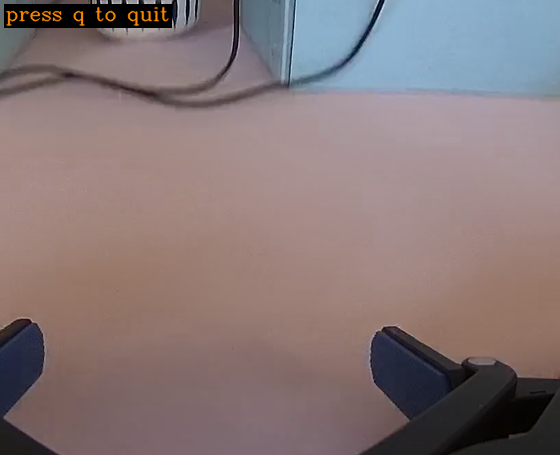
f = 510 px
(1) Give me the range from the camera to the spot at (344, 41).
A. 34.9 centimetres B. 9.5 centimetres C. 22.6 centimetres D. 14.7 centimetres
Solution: A.
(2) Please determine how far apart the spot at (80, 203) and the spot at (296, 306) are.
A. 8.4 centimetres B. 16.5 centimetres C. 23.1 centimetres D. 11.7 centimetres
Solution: D.
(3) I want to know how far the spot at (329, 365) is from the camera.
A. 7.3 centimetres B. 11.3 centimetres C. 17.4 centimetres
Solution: C.
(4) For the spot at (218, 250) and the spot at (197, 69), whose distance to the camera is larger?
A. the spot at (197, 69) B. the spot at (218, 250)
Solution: A.
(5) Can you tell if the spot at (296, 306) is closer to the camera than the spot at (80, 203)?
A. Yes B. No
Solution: A.
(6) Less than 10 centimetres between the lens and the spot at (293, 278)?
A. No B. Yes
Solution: A.
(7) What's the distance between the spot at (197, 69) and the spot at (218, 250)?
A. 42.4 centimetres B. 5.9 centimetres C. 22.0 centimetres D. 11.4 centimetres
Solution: C.
